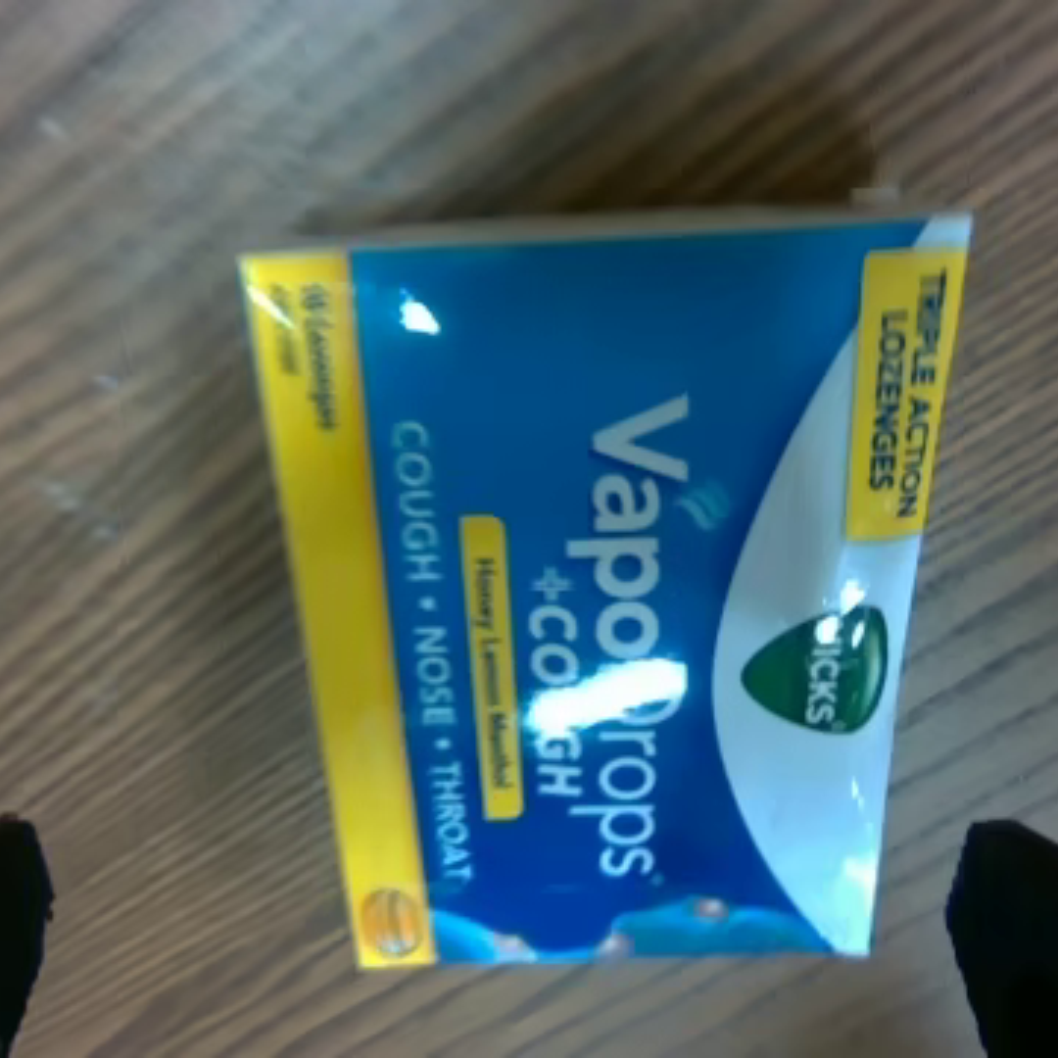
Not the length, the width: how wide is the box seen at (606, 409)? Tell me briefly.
For the box seen at (606, 409), the width is 7.7 centimetres.
